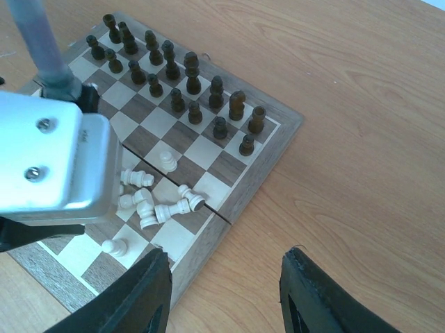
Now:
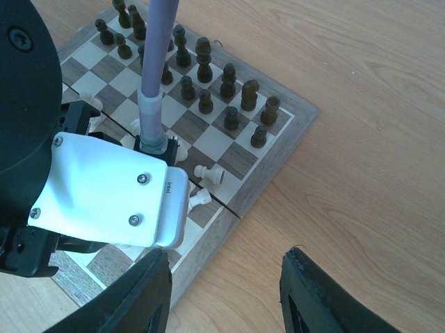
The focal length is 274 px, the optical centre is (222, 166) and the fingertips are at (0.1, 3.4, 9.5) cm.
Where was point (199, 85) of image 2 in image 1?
[189, 97]
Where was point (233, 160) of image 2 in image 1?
[222, 168]
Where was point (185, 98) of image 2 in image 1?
[175, 110]
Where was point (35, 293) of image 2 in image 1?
[29, 305]
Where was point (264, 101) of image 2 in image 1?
[251, 111]
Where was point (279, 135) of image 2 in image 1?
[266, 143]
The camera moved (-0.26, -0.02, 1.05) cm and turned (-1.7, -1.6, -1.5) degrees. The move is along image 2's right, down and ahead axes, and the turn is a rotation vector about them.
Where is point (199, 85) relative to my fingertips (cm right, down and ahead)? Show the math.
Same point in image 1: (189, 97)
Lens distortion: small
Without the rotation = (189, 97) rotated by (1.7, 1.6, 1.5) degrees = (198, 88)
Parallax in y = 88 - 85 = 3 px, too small to triangulate
Estimated depth: about 30.1 cm
Right of the camera = (x - centre x) * depth / focal length = (199 - 222) * 30.1 / 274 = -2.5 cm
Down from the camera = (y - centre y) * depth / focal length = (85 - 166) * 30.1 / 274 = -8.9 cm
From the fingertips = (right, down, depth) - fingertips = (-2.5, -8.9, 30.1) - (0.1, 3.4, 9.5) = (-2.6, -12.3, 20.6) cm
Would closing now pinch that exact spot? no
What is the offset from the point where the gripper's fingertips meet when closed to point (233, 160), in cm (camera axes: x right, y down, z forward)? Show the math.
Same point in image 1: (222, 168)
Lens distortion: small
Without the rotation = (222, 168) rotated by (1.7, 1.6, 1.5) degrees = (230, 160)
Parallax in x = 230 - 233 = -3 px, too small to triangulate
Estimated depth: about 27.0 cm
Right of the camera = (x - centre x) * depth / focal length = (233 - 222) * 27.0 / 274 = 1.1 cm
Down from the camera = (y - centre y) * depth / focal length = (160 - 166) * 27.0 / 274 = -0.6 cm
From the fingertips = (right, down, depth) - fingertips = (1.1, -0.6, 27.0) - (0.1, 3.4, 9.5) = (1.0, -4.0, 17.5) cm
Would closing now pinch that exact spot? no
